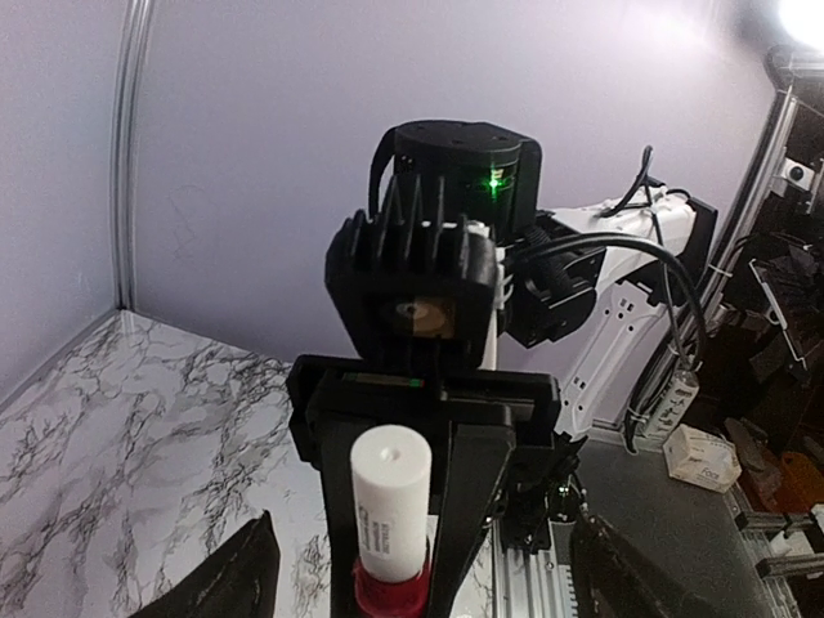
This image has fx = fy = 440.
If I'm looking through this camera, how far away is the polish bottle at (390, 595)? Round it. Answer: Roughly 4 in.
